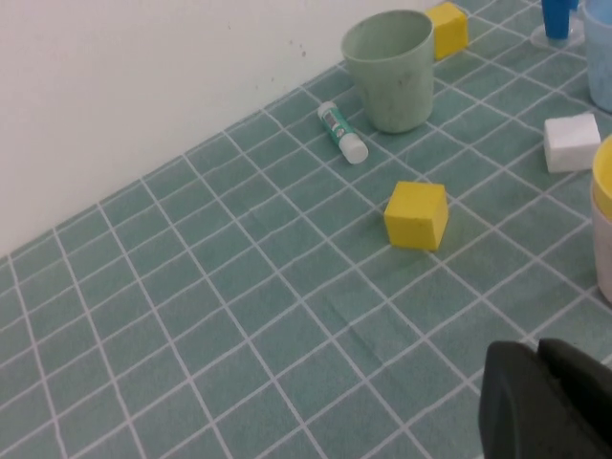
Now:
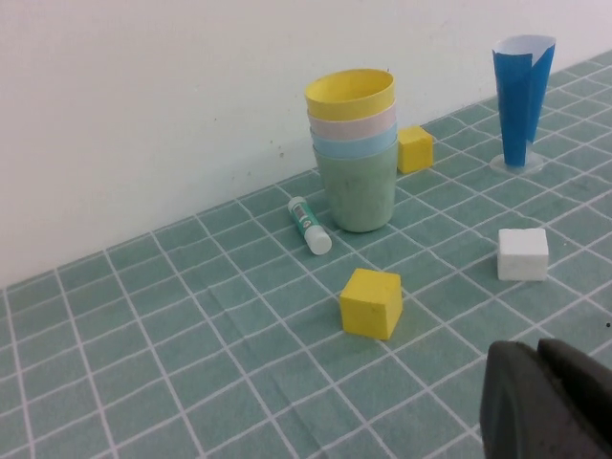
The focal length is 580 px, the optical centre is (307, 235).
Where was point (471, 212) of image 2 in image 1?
[513, 98]
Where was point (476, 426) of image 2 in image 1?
[533, 331]
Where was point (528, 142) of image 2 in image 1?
[571, 11]
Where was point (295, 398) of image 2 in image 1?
[352, 317]
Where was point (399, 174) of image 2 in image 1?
[433, 62]
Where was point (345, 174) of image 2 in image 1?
[377, 77]
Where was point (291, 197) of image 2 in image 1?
[319, 102]
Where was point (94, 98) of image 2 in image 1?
[103, 24]
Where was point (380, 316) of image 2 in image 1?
[427, 229]
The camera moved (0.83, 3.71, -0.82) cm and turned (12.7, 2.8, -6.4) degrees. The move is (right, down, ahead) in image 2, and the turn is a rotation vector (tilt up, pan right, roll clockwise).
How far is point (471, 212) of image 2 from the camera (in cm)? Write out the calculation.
Match in image 1: (513, 98)
Lens distortion: small
Corrected for the turn = (513, 98) rotated by (-12.7, -2.8, 6.4) degrees = (484, 251)
Shift in y = 251 - 212 = 39 px
Pixels from centre = 251 - 235 = 16 px
Depth = (focal length * move down - pixels from centre * move ahead) / shift = (580 * 3.71 - 16 * (-0.82)) / 39 = (2151.8 - (-13.12)) / 39 = 2164.92 / 39 = 55.5 cm
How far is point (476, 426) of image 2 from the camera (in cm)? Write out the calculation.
Match in image 1: (533, 331)
Lens distortion: small
Corrected for the turn = (533, 331) rotated by (-12.7, -2.8, 6.4) degrees = (495, 492)
Shift in y = 492 - 426 = 66 px
Pixels from centre = 492 - 235 = 257 px
Depth = (focal length * move down - pixels from centre * move ahead) / shift = (580 * 3.71 - 257 * (-0.82)) / 66 = (2151.8 - (-210.74)) / 66 = 2362.54 / 66 = 35.8 cm
